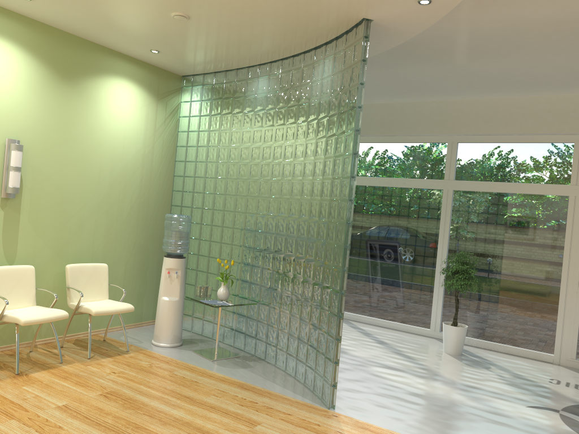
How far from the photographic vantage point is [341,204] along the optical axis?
442cm

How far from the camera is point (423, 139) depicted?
7.62 m

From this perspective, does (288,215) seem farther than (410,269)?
No

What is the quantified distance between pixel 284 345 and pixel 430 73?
3.67m

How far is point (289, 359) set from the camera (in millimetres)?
5130

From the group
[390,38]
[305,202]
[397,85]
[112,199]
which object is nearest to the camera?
[390,38]

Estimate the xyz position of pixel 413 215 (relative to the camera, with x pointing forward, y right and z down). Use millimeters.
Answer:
(7684, 1893, -30)

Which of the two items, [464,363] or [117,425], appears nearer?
[117,425]

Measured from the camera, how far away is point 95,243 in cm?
584

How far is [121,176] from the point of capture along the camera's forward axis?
608 cm

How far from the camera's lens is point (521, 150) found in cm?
689

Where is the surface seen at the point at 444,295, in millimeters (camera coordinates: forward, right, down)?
(7379, 2276, 1161)

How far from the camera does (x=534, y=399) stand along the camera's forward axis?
504cm

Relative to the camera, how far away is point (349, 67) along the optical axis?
14.7 ft

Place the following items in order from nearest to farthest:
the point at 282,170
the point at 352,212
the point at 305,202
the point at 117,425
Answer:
the point at 117,425 → the point at 352,212 → the point at 305,202 → the point at 282,170

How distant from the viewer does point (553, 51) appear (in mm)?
5031

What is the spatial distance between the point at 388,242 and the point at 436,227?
2.60 feet

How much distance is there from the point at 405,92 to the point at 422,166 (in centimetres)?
120

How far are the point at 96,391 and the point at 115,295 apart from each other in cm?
206

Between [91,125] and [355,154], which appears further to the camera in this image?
[91,125]

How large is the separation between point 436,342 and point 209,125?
4343 millimetres

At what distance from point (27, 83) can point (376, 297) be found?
5613 millimetres

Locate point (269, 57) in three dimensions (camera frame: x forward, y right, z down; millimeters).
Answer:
(5579, -223, -1777)
